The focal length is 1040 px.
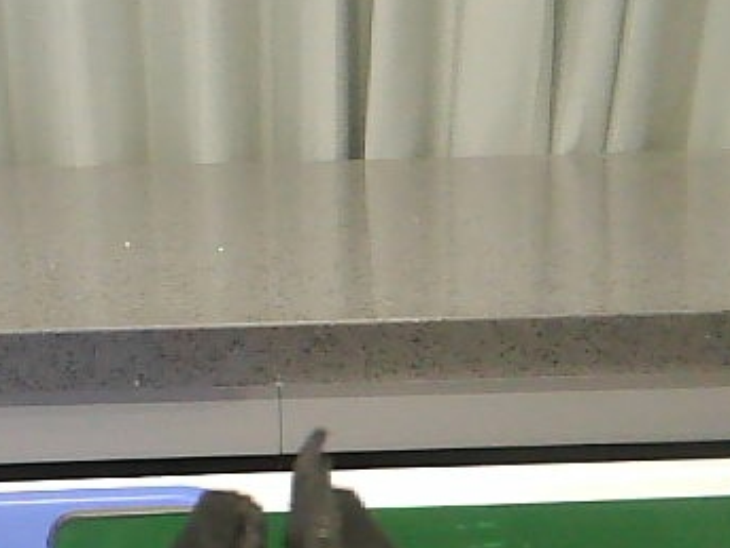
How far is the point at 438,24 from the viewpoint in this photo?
1.168m

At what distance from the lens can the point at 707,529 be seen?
42.3 cm

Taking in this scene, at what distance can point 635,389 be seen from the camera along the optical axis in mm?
632

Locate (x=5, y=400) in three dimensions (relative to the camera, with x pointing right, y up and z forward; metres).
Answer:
(-0.213, -0.075, 0.601)

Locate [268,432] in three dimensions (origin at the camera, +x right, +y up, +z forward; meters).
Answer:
(-0.058, -0.096, 0.625)

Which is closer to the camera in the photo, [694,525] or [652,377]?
[694,525]

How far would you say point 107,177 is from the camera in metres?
1.120

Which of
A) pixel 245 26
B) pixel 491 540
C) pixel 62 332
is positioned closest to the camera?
pixel 491 540

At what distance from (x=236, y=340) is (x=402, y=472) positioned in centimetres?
13.0

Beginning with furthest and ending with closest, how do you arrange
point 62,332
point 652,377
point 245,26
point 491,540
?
point 245,26 → point 652,377 → point 62,332 → point 491,540

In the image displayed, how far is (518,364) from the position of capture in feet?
2.036

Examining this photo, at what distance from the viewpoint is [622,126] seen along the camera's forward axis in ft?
3.971

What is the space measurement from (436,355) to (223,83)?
2.022 ft

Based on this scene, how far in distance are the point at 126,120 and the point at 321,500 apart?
1095 mm

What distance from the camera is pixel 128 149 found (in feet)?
3.817

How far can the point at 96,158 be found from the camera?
115.2cm

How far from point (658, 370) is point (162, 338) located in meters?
0.292

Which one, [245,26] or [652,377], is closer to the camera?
[652,377]

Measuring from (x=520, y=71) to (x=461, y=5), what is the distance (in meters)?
0.098

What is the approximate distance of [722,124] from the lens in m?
1.227

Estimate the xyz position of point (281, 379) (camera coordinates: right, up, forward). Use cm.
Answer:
(-5.0, -6.2, 61.3)

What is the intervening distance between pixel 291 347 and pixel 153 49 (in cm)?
63.6

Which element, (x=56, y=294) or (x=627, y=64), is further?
(x=627, y=64)
